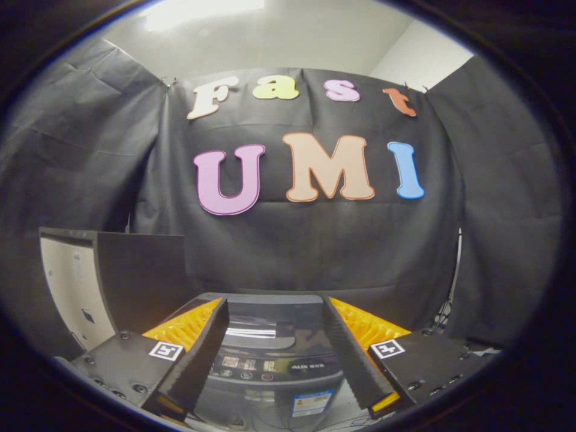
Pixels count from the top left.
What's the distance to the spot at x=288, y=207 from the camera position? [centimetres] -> 71.6
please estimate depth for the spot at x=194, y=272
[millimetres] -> 717
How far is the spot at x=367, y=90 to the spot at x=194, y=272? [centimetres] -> 133.2
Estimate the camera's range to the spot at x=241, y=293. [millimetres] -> 700
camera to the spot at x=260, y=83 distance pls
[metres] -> 0.780
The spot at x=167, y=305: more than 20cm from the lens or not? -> yes
